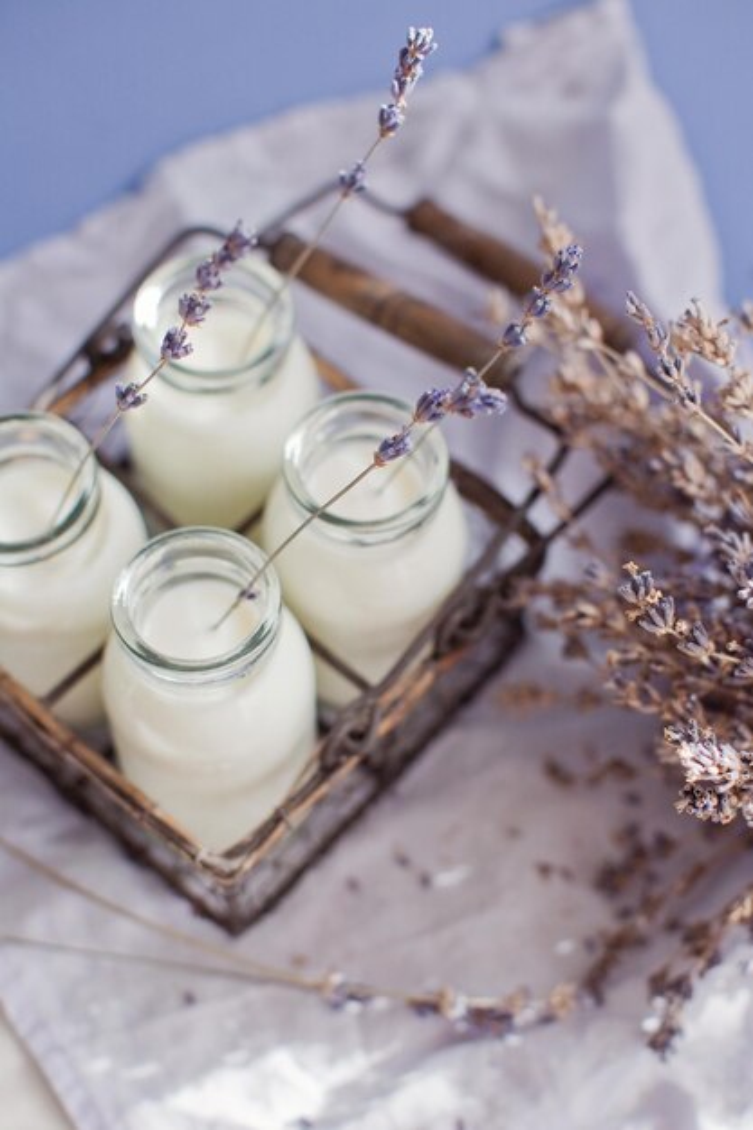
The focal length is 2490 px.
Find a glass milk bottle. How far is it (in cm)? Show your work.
Location: (206, 683)
Endpoints: (185, 531), (232, 842)
Size in pixels = √((232 - 185)² + (842 - 531)²) = 315 px
Physical size ≈ 9.5 cm
Distance from the camera = focal length · physical size / size in pixels = 2490 · 9.5 / 315 = 75.1 cm
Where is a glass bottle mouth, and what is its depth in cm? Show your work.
Location: (190, 585)
Endpoints: (112, 611), (280, 598)
Size in pixels = √((280 - 112)² + (611 - 598)²) = 169 px
Physical size ≈ 5.0 cm
Distance from the camera = focal length · physical size / size in pixels = 2490 · 5.0 / 169 = 73.7 cm
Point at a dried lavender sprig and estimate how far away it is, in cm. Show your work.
Location: (356, 172)
Endpoints: (251, 349), (432, 31)
Size in pixels = √((432 - 251)² + (349 - 31)²) = 366 px
Physical size ≈ 10.0 cm
Distance from the camera = focal length · physical size / size in pixels = 2490 · 10.0 / 366 = 68.0 cm
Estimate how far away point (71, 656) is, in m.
0.793
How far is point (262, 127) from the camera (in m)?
0.985
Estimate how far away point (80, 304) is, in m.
0.963
